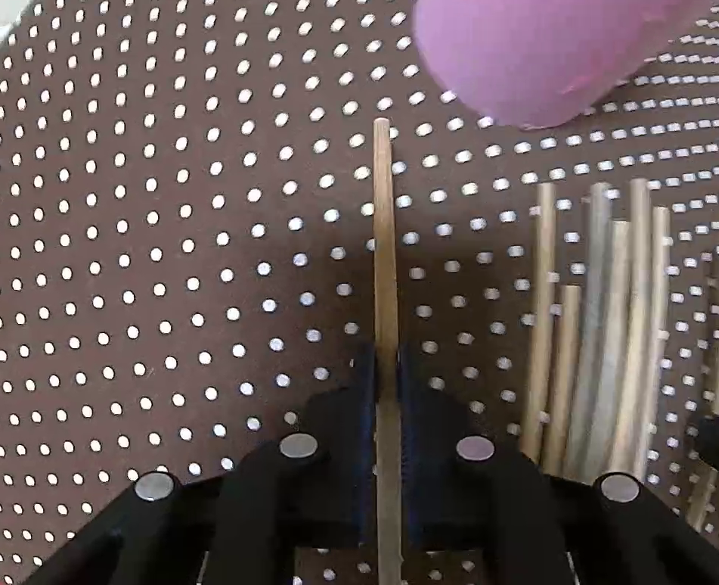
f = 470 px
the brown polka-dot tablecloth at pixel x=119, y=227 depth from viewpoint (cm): 14
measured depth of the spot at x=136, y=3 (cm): 14
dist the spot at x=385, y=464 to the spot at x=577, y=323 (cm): 8
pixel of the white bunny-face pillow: not found
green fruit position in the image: not in frame
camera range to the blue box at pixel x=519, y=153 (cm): blue box not found
